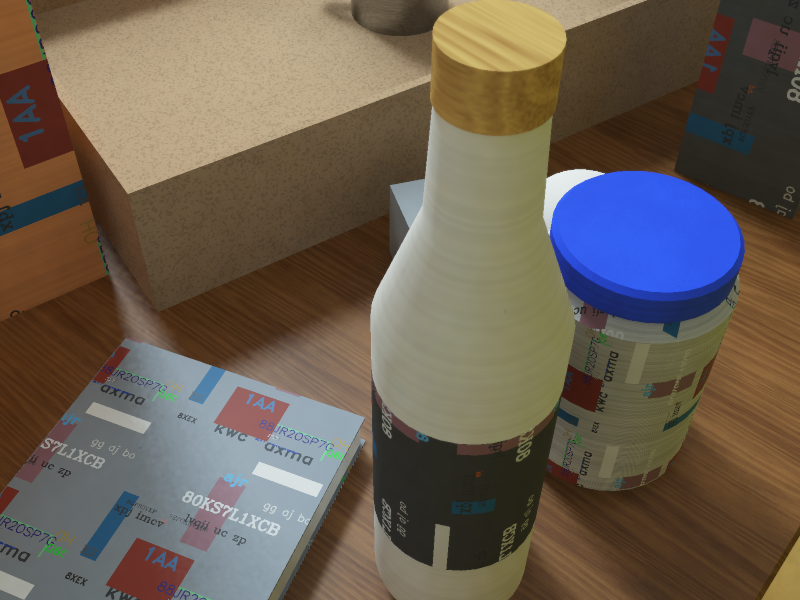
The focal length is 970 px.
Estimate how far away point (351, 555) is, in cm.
38.3
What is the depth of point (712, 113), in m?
0.51
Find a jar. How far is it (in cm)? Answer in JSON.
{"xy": [639, 321], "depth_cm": 32.8}
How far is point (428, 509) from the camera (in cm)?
31.1
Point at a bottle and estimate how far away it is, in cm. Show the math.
Location: (472, 319)
Edges: (373, 300), (569, 300)
Span in the image = 569 − 373 = 196 px
Actual span ≈ 5.6 cm
Depth = focal length × actual span ÷ span in the image = 970 × 5.6 ÷ 196 = 27.7 cm
